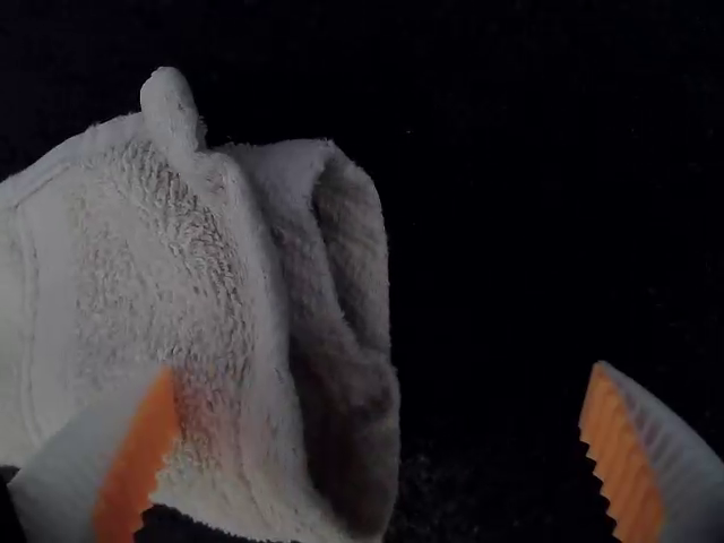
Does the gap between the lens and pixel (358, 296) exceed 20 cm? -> No.
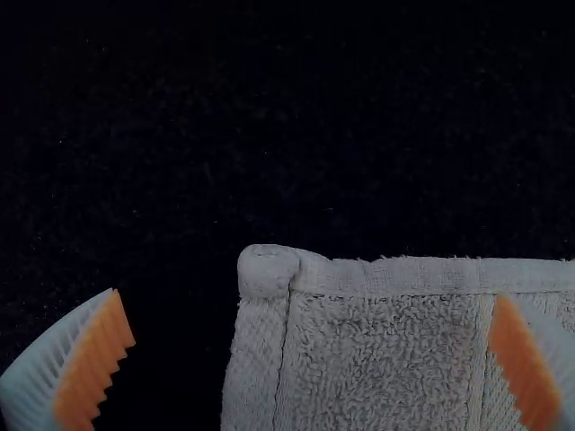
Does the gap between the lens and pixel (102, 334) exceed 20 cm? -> No.
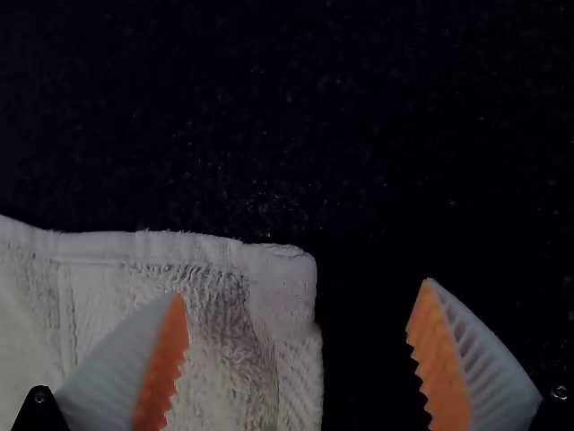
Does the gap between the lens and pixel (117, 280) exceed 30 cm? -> No.
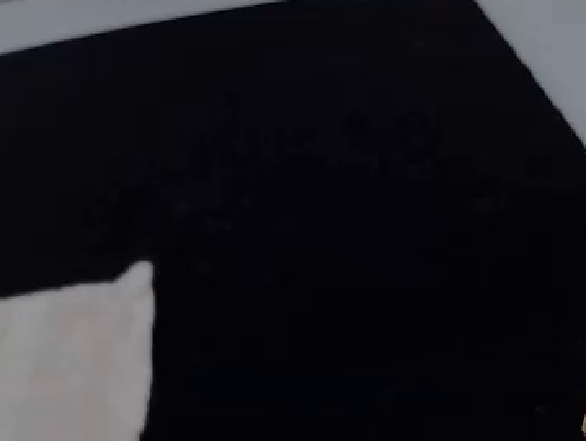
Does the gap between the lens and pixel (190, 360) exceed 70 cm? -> No.
